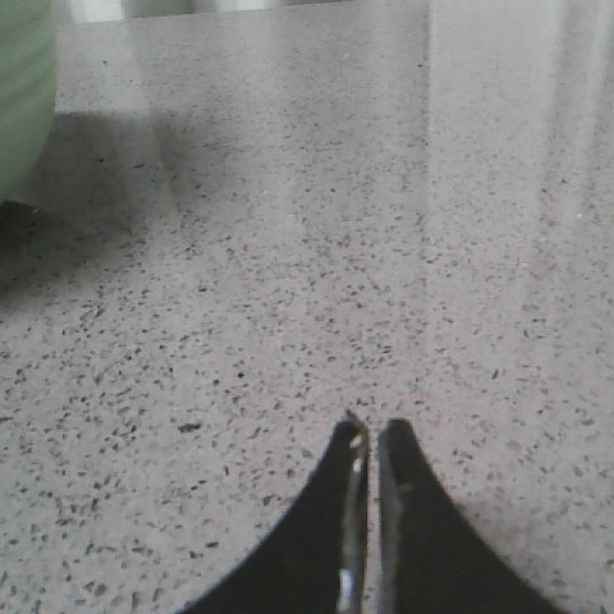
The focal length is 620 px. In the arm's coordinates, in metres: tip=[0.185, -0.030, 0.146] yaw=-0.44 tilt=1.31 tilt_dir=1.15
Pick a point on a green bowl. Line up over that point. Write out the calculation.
Green bowl: pixel (4, 37)
Spot straight below the gripper: (387, 578)
Offset right in the image ≈ -0.112 m
Offset up in the image ≈ 0.140 m
Image right, in the arm's axes = (cos(yaw), sin(yaw)) = (cos(-0.44), sin(-0.44)) = (0.905, -0.426)
Image up, in the arm's axes = (-sin(yaw), cos(yaw)) = (0.426, 0.905)
Move = offset right * image right + offset up * image up = -0.112 * (0.905, -0.426) + 0.140 * (0.426, 0.905) = (-0.042, 0.174) m
New position = tip + move = (0.185, -0.030) + (-0.042, 0.174) = (0.143, 0.144) m
Length of the move = sqrt((-0.042)^2 + 0.174^2) = 0.179 m
Lined up to begin with (within 0.02 m)? 0.179 >= 0.02, so no
